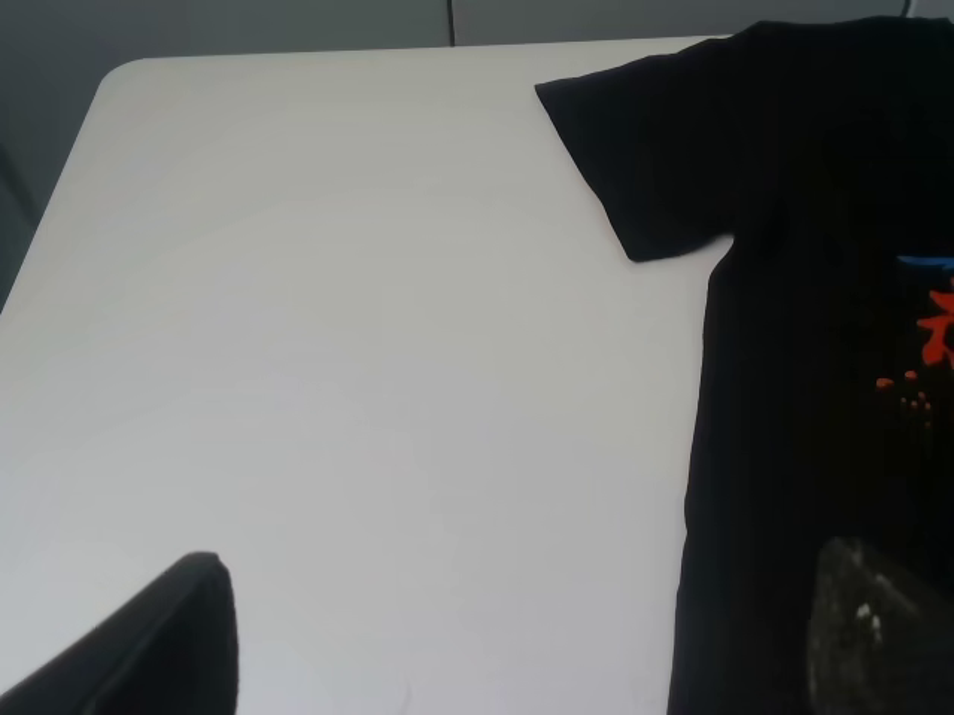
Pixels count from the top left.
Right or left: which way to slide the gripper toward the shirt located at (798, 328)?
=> Right
